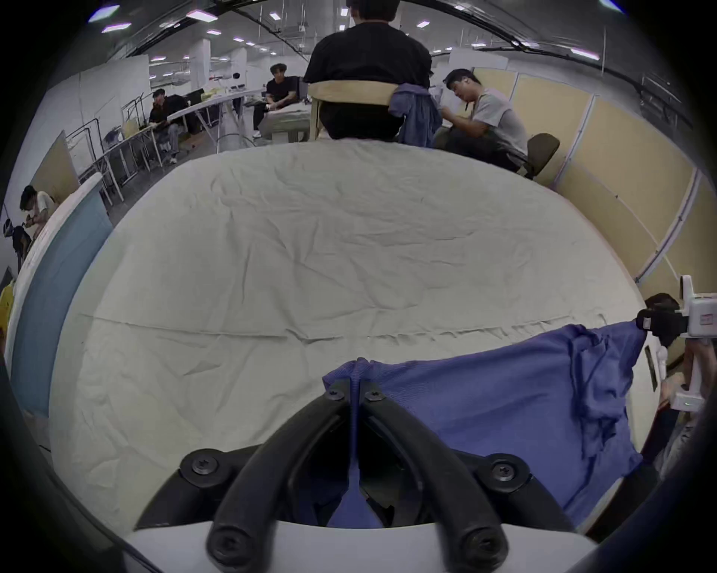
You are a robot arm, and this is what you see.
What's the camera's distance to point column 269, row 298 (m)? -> 0.238 metres
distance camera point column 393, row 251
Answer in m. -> 0.302 metres
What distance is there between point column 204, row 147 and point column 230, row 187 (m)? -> 3.536 metres
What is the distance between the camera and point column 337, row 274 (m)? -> 0.268 metres
